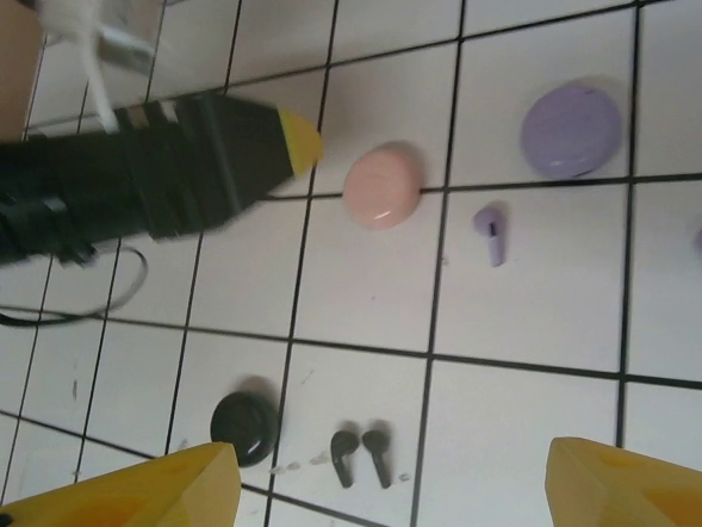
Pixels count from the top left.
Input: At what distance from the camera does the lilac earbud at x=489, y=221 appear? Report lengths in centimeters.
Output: I'd say 25.7 cm.
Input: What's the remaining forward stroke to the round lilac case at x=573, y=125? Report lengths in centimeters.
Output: Estimated 18.4 cm.
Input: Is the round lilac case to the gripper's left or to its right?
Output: Right!
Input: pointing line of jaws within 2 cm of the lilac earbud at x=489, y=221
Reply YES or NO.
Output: NO
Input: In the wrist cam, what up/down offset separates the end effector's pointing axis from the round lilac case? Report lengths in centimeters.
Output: That's 4.1 cm up, gripper frame.
